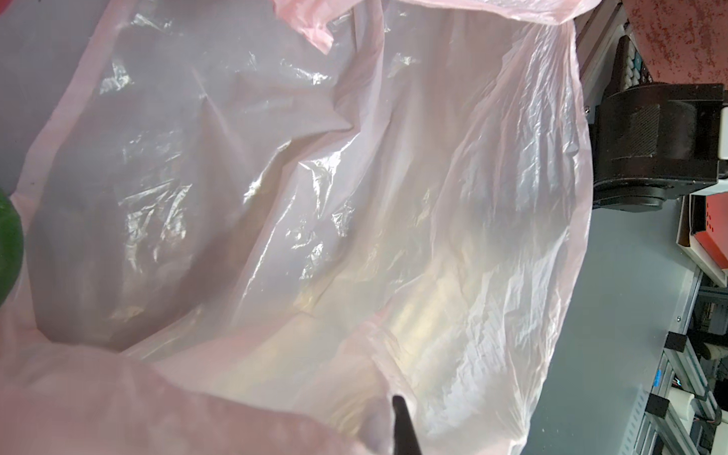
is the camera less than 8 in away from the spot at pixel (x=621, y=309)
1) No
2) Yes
1
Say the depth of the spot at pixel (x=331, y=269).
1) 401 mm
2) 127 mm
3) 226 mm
3
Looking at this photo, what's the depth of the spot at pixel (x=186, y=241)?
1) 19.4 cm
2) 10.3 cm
1
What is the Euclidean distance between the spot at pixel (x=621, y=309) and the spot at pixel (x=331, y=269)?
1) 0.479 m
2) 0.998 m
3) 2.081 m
1
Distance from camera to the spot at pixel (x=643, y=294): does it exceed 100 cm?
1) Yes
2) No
2
